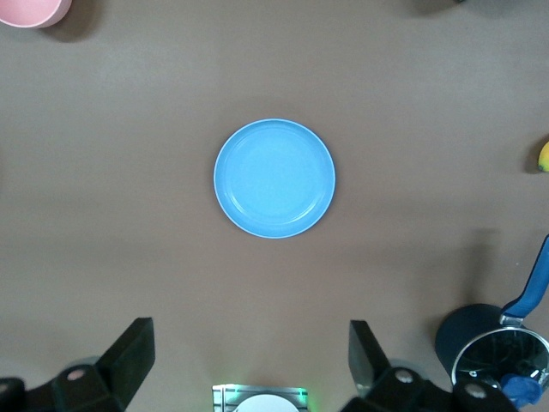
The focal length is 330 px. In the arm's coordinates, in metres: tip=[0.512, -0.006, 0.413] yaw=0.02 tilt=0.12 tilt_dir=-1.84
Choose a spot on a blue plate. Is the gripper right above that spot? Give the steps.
Blue plate: pixel (274, 178)
Going straight down, the gripper lands at: (276, 185)
Gap right in the picture ≈ -0.003 m
Gap up in the picture ≈ 0.014 m
Picture right, in the arm's axes = (cos(yaw), sin(yaw)) = (cos(0.02), sin(0.02)) = (1.000, 0.020)
Picture up, in the arm's axes = (-sin(yaw), cos(yaw)) = (-0.020, 1.000)
Move = gap right · picture right + gap up · picture up = -0.003 · (1.000, 0.020) + 0.014 · (-0.020, 1.000) = (-0.003, 0.014) m
New position = tip + move = (0.512, -0.006) + (-0.003, 0.014) = (0.509, 0.008) m
Length of the move = √((-0.003)² + 0.014²) = 0.014 m
Lined up (within 0.02 m)? 0.014 < 0.02, so yes
